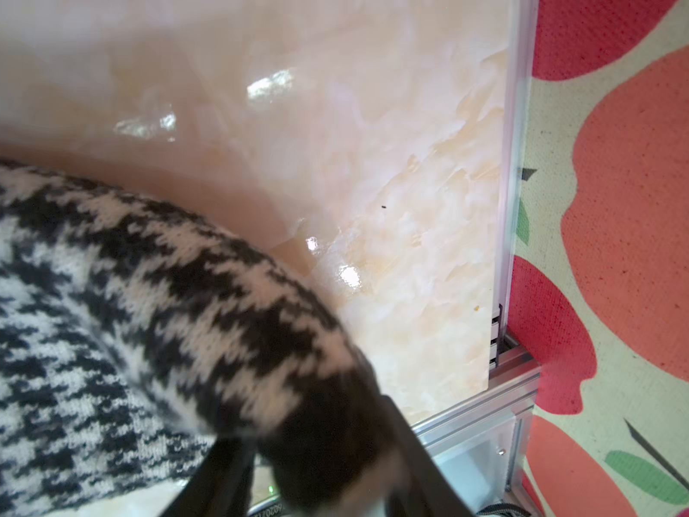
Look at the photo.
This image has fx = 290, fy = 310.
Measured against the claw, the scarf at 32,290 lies left.
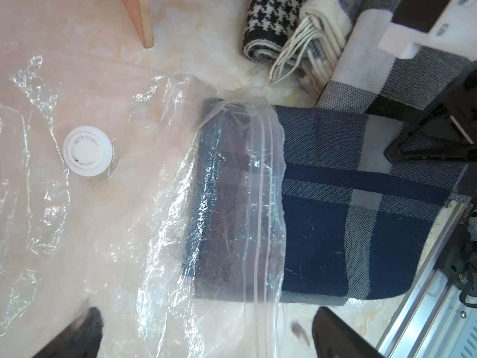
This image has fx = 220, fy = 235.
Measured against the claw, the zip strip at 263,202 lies right.
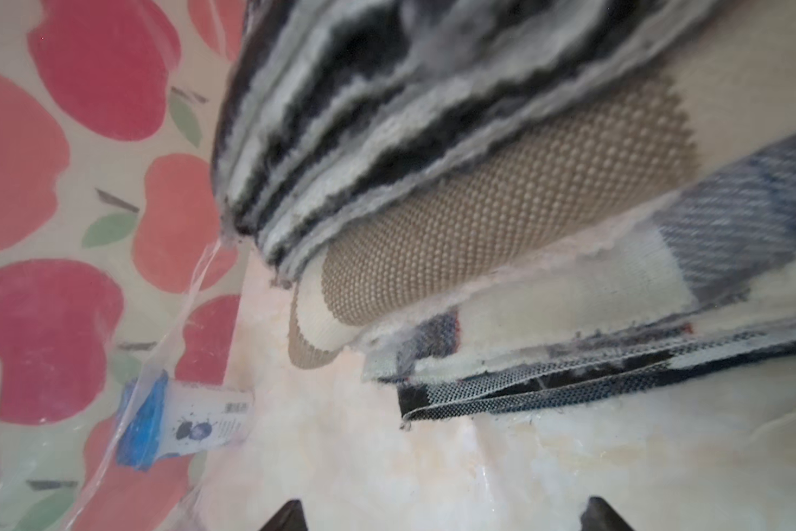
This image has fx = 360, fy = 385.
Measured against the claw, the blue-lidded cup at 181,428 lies left.
